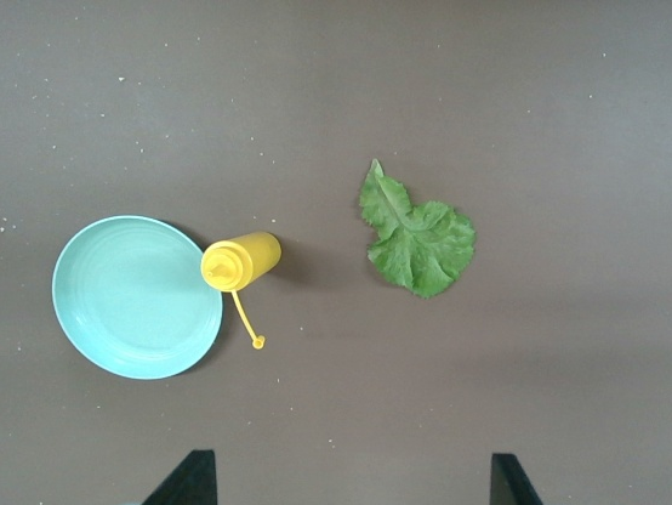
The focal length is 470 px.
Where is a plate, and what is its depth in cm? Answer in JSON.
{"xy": [136, 306], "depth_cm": 57.1}
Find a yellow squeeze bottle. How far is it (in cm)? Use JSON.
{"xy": [233, 261], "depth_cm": 41.8}
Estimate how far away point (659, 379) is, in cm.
61.1
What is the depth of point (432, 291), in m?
0.576
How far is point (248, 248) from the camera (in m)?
0.440
